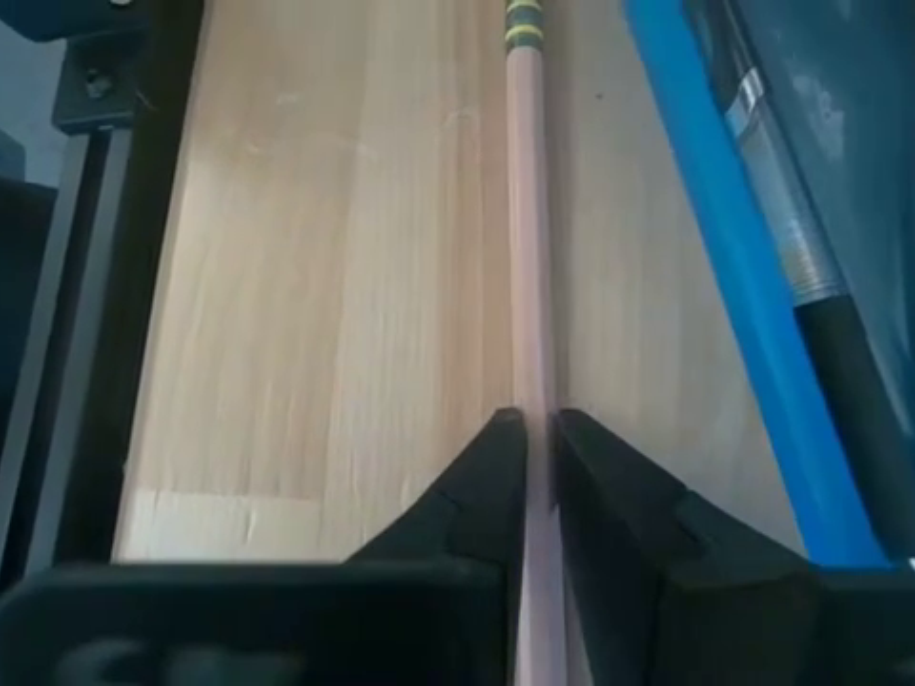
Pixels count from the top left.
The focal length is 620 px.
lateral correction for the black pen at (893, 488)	Right.
